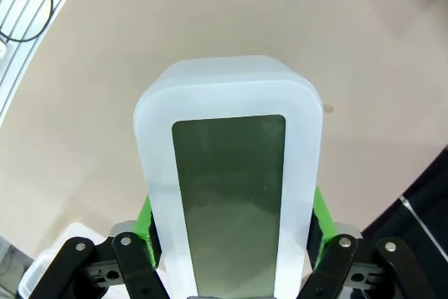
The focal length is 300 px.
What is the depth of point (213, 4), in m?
0.347
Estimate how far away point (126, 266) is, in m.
0.086
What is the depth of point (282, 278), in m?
0.124
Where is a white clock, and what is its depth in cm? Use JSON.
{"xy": [229, 126], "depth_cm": 9.7}
